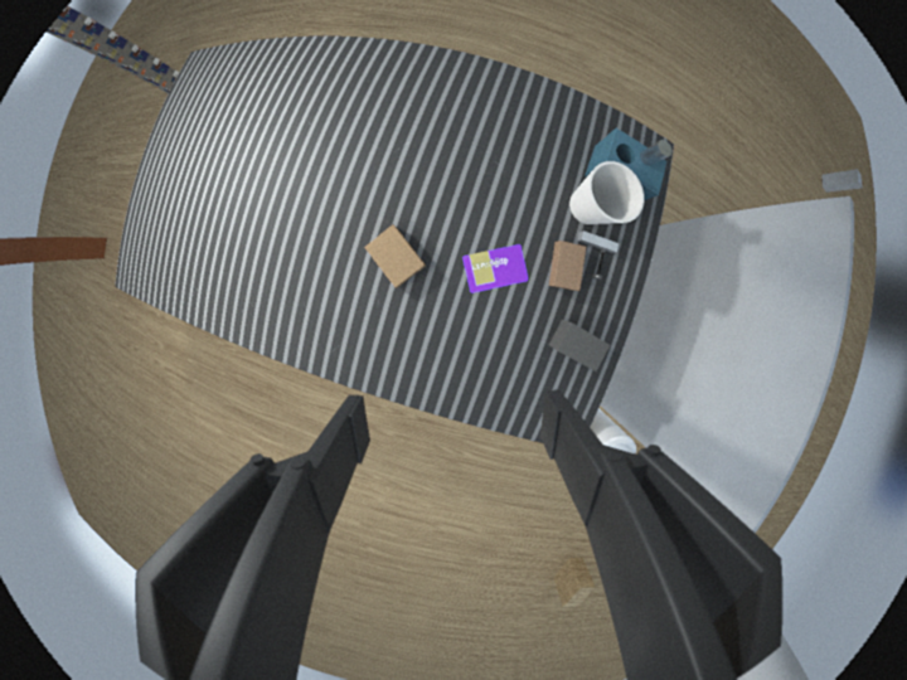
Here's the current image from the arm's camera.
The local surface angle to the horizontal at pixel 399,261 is 0 deg.
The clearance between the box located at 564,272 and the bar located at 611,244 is 10 millimeters.
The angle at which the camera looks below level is 79 deg.
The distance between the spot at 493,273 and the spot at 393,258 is 142 millimeters.
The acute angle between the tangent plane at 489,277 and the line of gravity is 90 deg.
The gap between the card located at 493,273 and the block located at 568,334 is 80 millimeters.
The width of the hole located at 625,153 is 31 millimeters.
